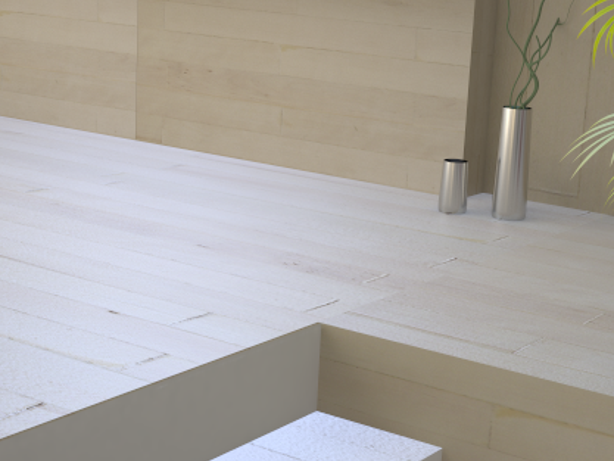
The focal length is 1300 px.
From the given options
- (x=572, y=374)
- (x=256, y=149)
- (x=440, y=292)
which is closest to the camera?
(x=572, y=374)

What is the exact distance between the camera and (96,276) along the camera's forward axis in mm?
2634

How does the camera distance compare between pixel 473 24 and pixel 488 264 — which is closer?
pixel 488 264

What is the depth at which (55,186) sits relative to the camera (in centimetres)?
348

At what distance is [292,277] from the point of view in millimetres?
2689

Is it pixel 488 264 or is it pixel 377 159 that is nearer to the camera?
pixel 488 264

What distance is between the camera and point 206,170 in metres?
3.82

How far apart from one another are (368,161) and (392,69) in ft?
0.90

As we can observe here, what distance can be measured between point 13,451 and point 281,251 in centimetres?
117

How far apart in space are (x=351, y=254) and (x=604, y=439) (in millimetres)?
952

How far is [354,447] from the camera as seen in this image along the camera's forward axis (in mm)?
2265

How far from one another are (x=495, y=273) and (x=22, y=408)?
1.22 metres

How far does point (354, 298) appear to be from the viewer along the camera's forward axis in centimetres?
256

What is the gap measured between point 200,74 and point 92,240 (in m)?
1.25

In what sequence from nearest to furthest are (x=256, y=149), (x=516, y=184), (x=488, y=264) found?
(x=488, y=264), (x=516, y=184), (x=256, y=149)

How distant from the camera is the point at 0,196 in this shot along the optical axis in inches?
131

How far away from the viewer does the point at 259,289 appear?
2.59 m

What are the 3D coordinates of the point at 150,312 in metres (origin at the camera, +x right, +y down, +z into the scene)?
(-0.28, 0.15, 2.40)

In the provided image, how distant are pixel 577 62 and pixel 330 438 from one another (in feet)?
5.16

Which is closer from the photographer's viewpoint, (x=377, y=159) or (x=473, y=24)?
(x=473, y=24)

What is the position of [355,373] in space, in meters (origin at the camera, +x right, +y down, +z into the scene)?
(0.09, 0.26, 2.36)

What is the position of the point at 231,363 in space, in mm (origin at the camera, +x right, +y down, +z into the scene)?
(-124, 221, 2188)

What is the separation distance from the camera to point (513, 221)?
3.33 meters
